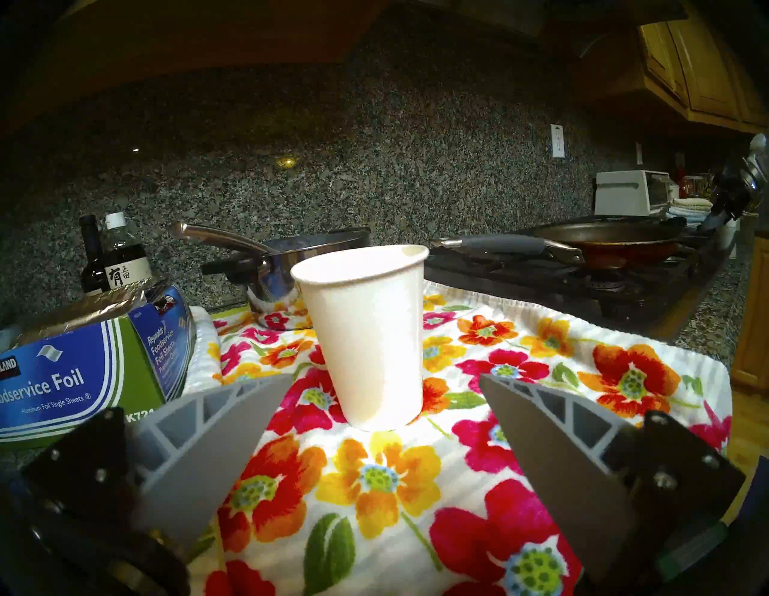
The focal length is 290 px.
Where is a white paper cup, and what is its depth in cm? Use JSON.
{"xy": [361, 294], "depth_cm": 14.3}
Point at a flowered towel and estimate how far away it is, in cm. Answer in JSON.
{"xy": [425, 508], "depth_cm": 12.8}
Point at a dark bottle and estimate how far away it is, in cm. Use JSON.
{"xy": [126, 266], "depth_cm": 38.0}
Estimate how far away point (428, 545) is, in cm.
11.0
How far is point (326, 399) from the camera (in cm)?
22.1
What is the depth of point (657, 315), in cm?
26.0
